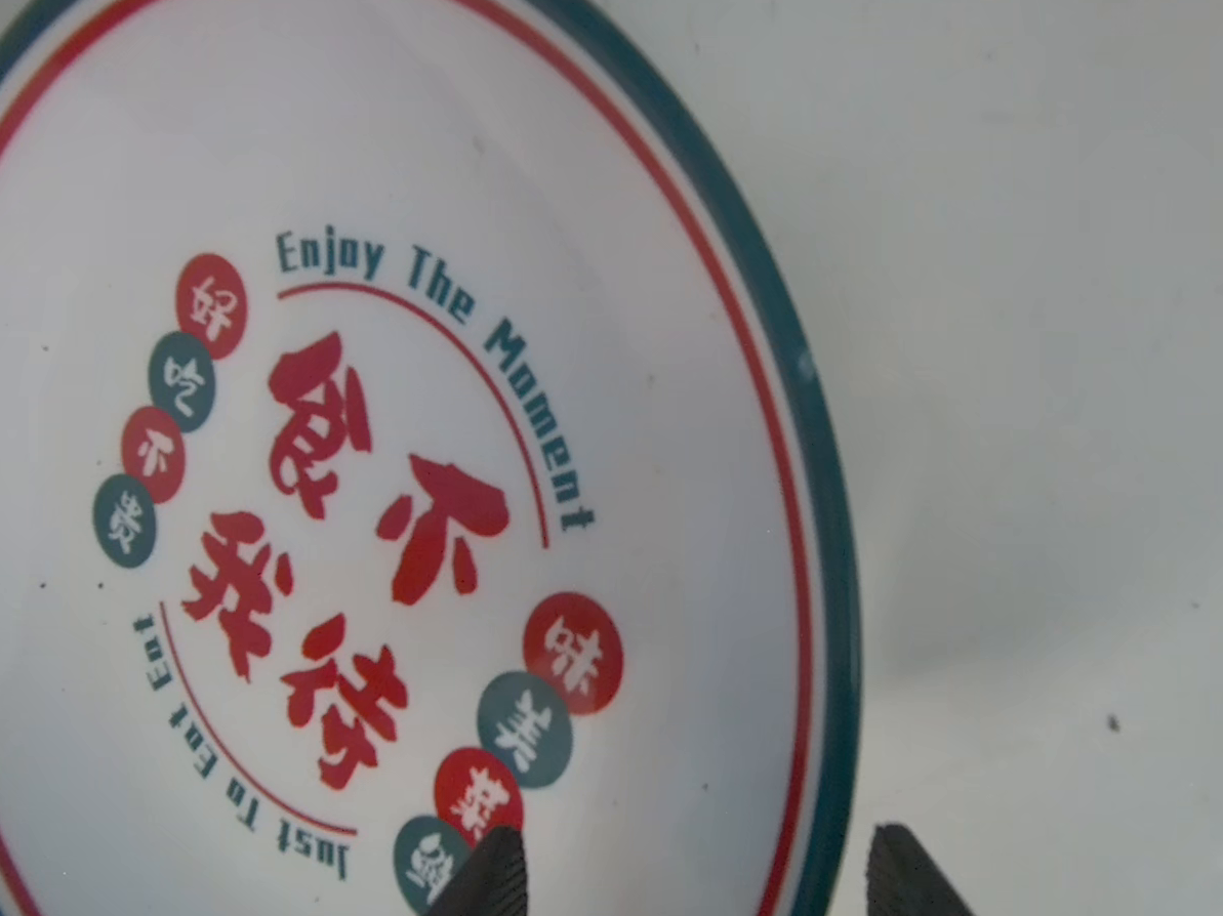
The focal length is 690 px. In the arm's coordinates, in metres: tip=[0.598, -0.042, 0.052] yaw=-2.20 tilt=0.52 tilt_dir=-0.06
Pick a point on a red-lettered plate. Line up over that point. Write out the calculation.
Red-lettered plate: at (365, 514)
Spot straight below the gripper: (736, 766)
Gap right in the picture ≈ -0.061 m
Gap up in the picture ≈ 0.042 m
Picture right, in the arm's axes = (cos(yaw), sin(yaw)) = (cos(-2.20), sin(-2.20)) = (-0.589, -0.808)
Picture up, in the arm's axes = (-sin(yaw), cos(yaw)) = (0.808, -0.589)
Move = gap right × picture right + gap up × picture up = -0.061 × (-0.589, -0.808) + 0.042 × (0.808, -0.589) = (0.070, 0.025) m
Goal = tip + move = (0.598, -0.042) + (0.070, 0.025) = (0.668, -0.017) m
Length of the move = √(0.070² + 0.025²) = 0.074 m
Already lined up (within 0.02 m)? 0.074 ≥ 0.02, so no
